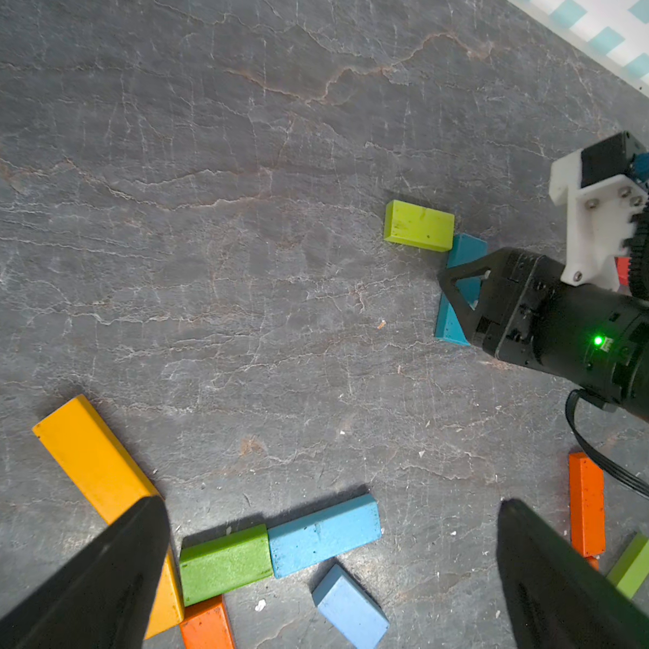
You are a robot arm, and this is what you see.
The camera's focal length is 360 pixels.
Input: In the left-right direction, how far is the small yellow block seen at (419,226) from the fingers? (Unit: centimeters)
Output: right by 7.7
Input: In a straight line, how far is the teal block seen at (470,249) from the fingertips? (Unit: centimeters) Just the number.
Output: 27.5
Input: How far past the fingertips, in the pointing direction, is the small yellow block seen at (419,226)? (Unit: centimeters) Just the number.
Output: 24.3
